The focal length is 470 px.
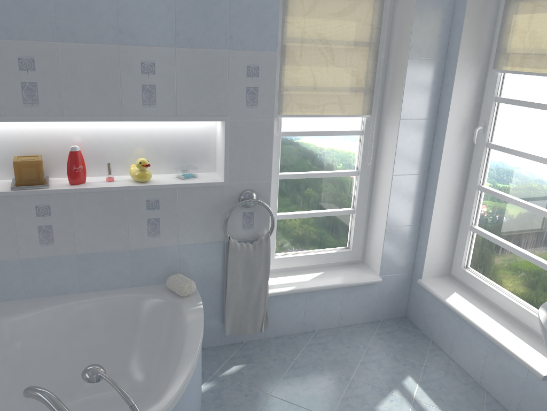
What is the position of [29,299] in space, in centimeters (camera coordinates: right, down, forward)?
(-121, 47, 235)

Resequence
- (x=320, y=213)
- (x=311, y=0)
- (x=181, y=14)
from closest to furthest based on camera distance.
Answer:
(x=181, y=14)
(x=311, y=0)
(x=320, y=213)

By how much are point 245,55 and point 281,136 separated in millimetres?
559

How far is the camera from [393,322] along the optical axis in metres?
3.14

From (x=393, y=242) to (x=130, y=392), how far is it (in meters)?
1.74

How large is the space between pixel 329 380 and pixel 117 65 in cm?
192

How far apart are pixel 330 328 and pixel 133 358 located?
125 centimetres

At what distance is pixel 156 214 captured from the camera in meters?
2.43

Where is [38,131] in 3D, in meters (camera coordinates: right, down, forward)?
(-1.14, -0.36, 2.31)

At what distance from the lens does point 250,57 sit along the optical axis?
2.33 m

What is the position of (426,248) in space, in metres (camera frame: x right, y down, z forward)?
(0.95, 0.27, 2.96)

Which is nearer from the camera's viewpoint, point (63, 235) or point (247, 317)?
point (63, 235)

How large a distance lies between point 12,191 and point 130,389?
1106 mm

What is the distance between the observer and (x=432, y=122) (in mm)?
2791

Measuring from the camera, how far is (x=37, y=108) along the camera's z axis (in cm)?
210

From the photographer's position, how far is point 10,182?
2293 millimetres

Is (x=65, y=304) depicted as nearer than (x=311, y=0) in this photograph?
Yes

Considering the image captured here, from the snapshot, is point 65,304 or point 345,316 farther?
point 345,316

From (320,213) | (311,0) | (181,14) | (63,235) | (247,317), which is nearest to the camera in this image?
(181,14)

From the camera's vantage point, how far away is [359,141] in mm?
2906

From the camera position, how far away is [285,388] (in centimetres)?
248

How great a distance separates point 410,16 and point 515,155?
3.07ft

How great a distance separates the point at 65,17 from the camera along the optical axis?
2.03 m
